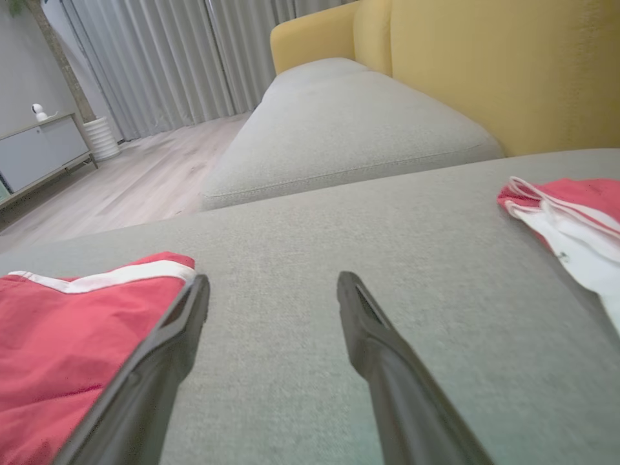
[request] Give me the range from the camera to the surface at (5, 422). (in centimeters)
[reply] Its depth is about 13.5 cm.
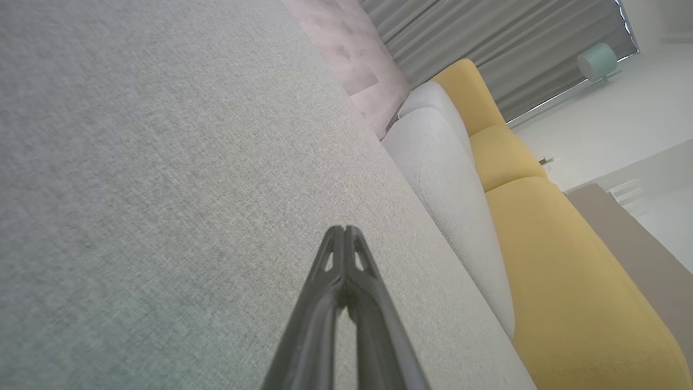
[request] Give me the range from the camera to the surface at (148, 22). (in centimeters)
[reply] Its depth is about 16.9 cm.
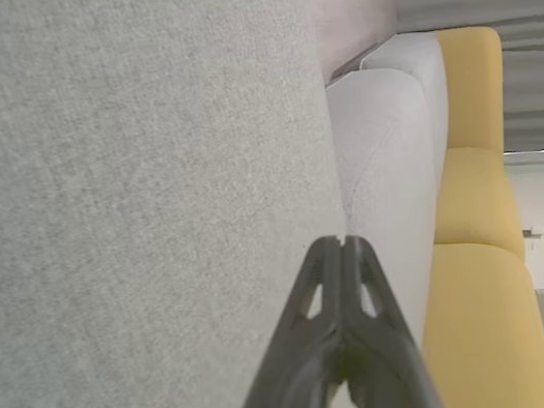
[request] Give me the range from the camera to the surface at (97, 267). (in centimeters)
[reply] Its depth is about 15.5 cm.
